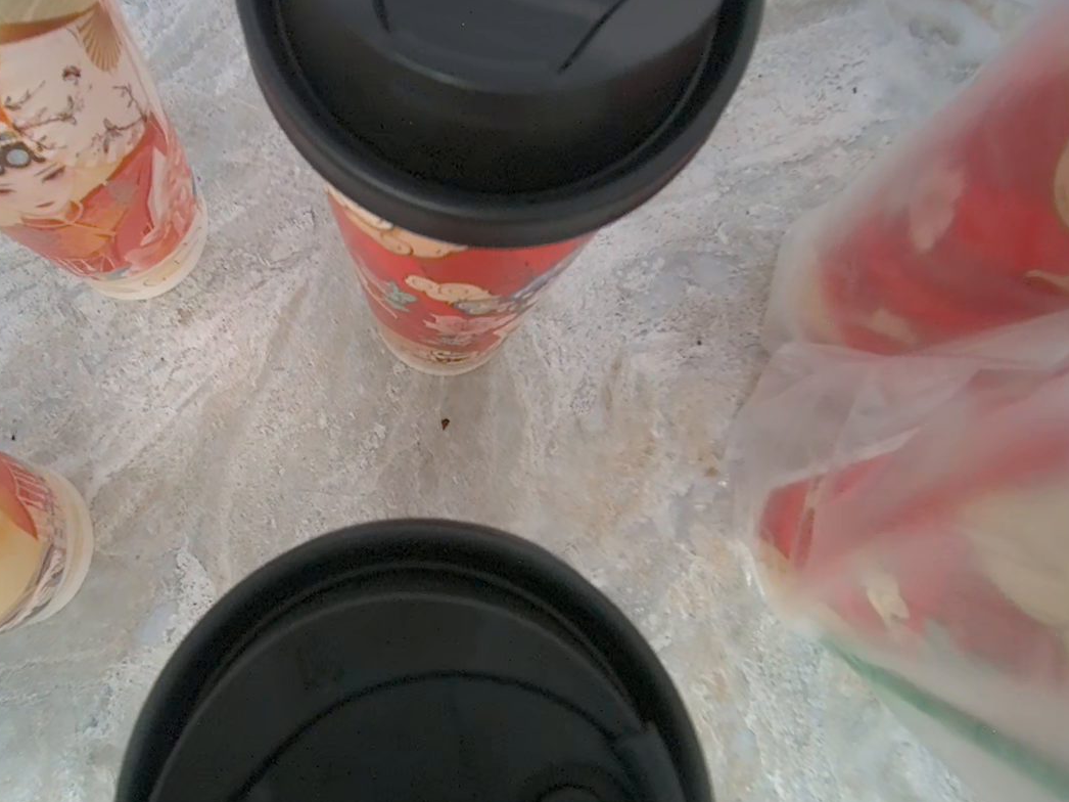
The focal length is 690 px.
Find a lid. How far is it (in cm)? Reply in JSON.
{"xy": [499, 14], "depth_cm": 10.0}
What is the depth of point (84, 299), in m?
0.28
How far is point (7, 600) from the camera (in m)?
0.21
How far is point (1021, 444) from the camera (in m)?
0.13
